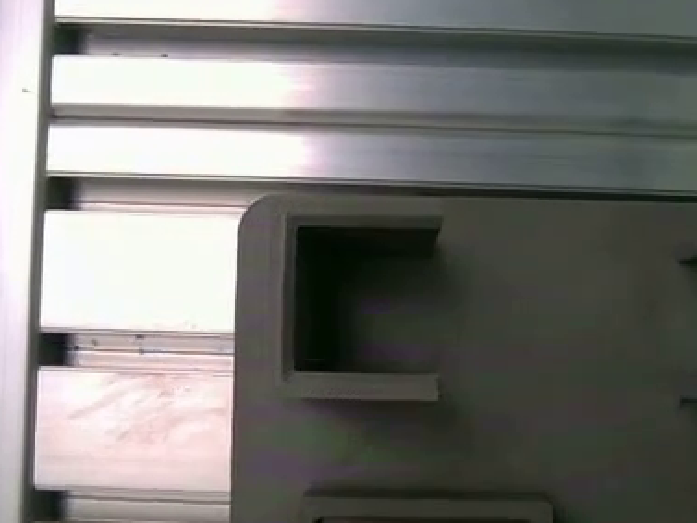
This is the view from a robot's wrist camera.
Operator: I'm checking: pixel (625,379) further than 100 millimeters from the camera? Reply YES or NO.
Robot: YES
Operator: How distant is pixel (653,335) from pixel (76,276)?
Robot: Around 146 millimeters
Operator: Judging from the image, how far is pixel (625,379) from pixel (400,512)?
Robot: Around 64 millimeters
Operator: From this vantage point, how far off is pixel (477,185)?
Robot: Around 189 millimeters
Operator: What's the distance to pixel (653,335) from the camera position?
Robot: Around 175 millimeters
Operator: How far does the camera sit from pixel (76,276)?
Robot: Around 192 millimeters
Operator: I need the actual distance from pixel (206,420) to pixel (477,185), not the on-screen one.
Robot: Around 91 millimeters
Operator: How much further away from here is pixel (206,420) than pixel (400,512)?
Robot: Around 24 millimeters
